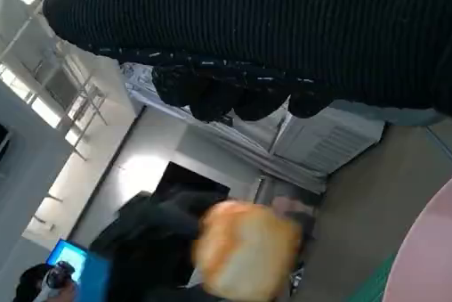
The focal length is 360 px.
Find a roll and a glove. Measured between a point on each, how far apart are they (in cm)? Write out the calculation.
Roll: pixel (246, 248), depth ~ 17.3 cm
Glove: pixel (302, 21), depth ~ 7.7 cm
Offset in the image plane ~ 7.4 cm
Depth offset = 17.3 - 7.7 = 9.6 cm
Straight-line distance = sqrt(offset in the image plane**2 + depth offset**2) = sqrt(7.4**2 + 9.6**2) = 12.1 cm
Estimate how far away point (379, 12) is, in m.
0.071
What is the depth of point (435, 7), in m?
0.066
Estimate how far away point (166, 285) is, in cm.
23.1
